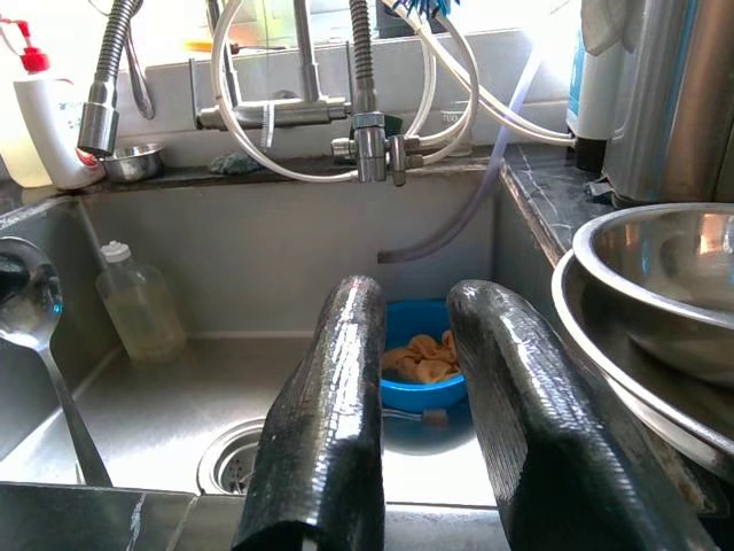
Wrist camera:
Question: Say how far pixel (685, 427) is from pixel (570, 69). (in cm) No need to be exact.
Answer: 45 cm.

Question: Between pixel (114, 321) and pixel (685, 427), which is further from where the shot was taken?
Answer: Pixel (114, 321).

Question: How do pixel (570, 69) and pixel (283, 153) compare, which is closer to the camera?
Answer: Pixel (570, 69).

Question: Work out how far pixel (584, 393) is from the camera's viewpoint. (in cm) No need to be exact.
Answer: 6 cm.

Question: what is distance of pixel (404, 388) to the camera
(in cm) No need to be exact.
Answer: 46 cm.

